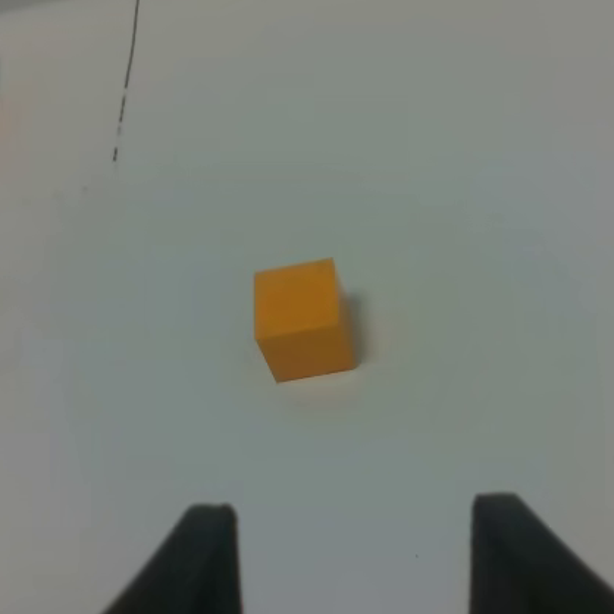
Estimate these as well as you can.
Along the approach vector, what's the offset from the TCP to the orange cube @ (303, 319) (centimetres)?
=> 28.0
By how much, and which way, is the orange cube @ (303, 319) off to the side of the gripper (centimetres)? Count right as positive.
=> -0.7
